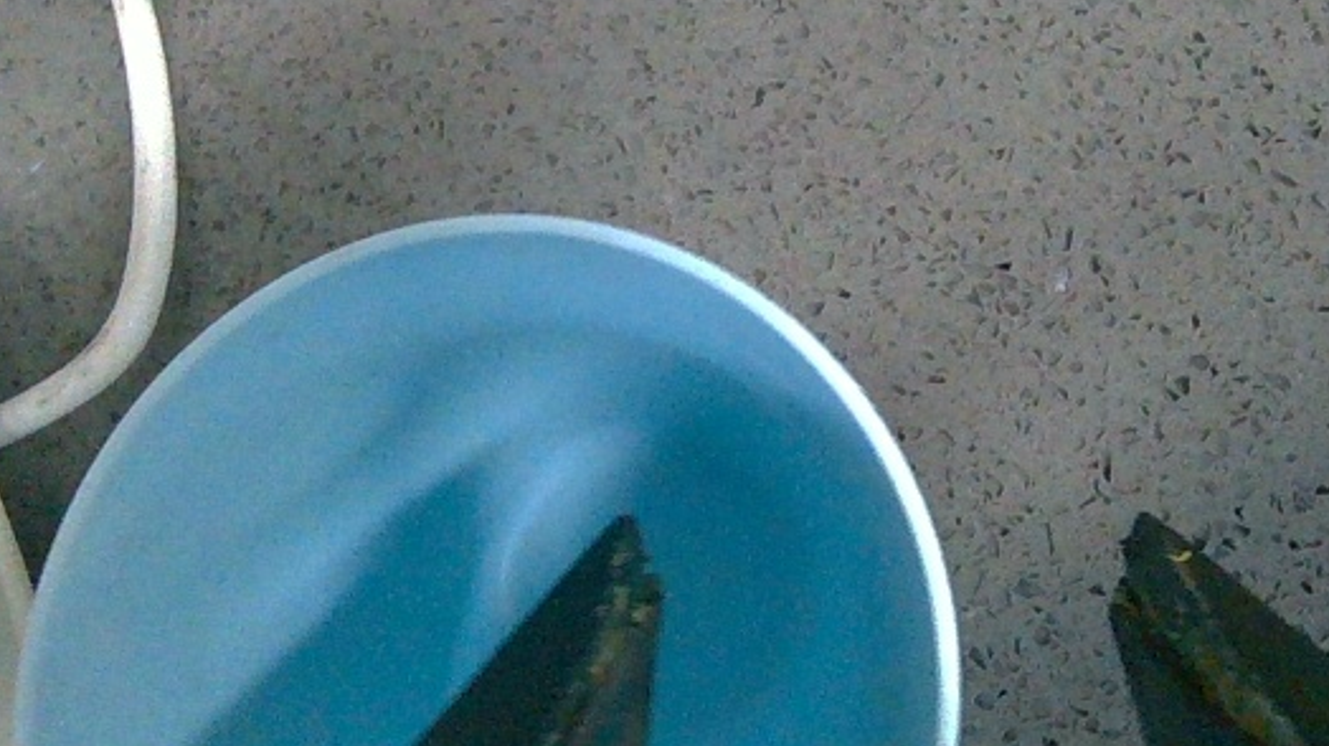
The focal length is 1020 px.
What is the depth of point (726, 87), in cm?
18.7
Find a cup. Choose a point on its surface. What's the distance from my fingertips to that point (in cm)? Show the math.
Where the fingertips would meet: pixel (864, 530), depth ~ 10.2 cm
Cup: pixel (356, 480), depth ~ 12.7 cm
Ahead = object depth - fingertip depth = 12.7 - 10.2 = 2.5 cm
Right of the fingertips ~ -6.2 cm
Down from the fingertips ~ -0.1 cm
Straight-line distance = sqrt(ahead**2 + right**2 + down**2) = sqrt(2.5**2 + (-6.2)**2 + (-0.1)**2) = 6.7 cm
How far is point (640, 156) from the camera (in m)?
0.186
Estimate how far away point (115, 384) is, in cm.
18.4
